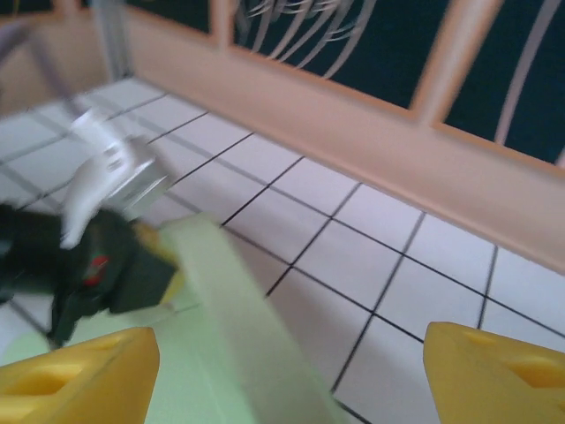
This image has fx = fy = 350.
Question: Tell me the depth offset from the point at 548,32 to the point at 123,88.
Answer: 29.9 centimetres

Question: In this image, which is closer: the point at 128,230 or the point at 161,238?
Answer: The point at 128,230

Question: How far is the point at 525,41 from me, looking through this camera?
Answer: 36.2 centimetres

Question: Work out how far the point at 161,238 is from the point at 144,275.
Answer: 3.9 centimetres

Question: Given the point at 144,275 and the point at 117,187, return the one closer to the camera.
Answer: The point at 117,187

